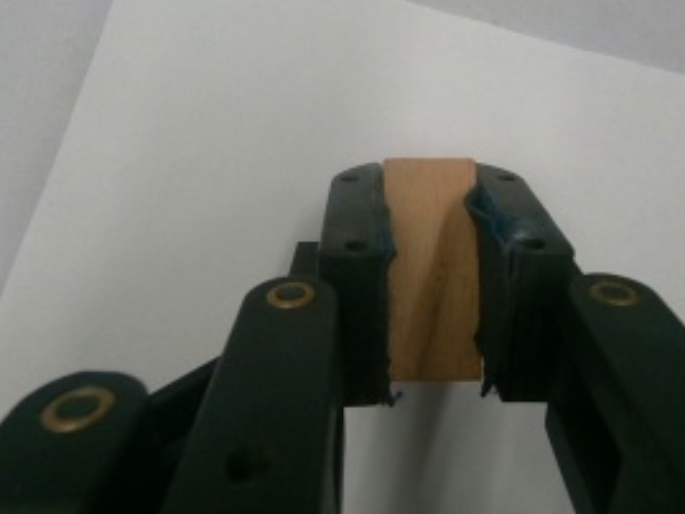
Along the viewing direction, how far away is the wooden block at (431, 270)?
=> Roughly 0.097 m
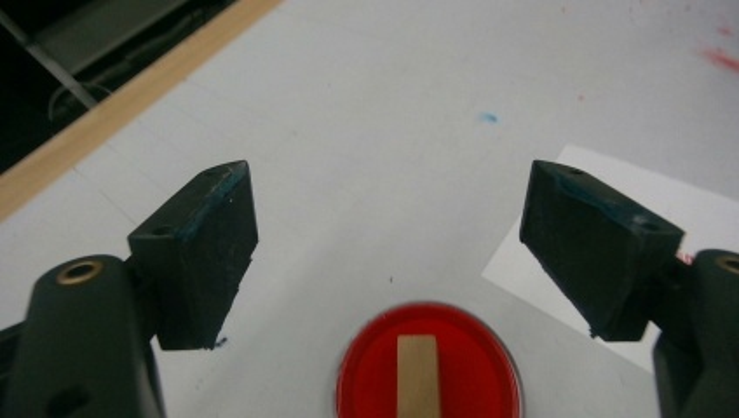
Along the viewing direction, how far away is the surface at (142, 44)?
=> Roughly 1.457 m
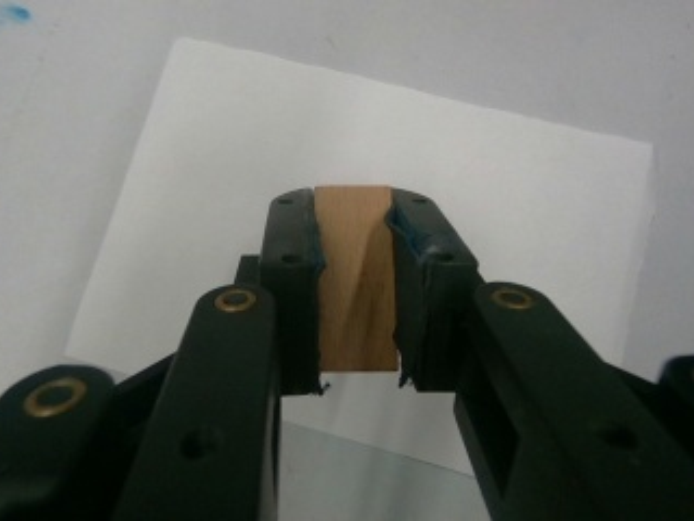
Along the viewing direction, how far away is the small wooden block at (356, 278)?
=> Roughly 0.100 m
